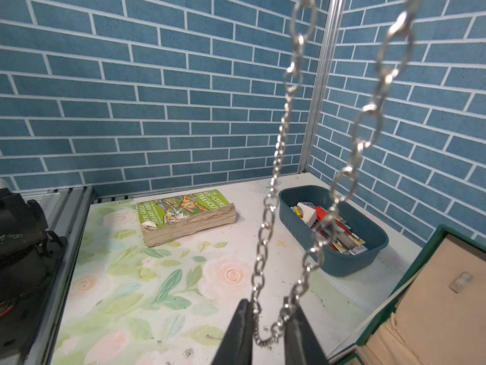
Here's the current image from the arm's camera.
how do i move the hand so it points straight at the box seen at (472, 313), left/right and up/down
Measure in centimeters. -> 20.4 centimeters right; 10.3 centimeters down
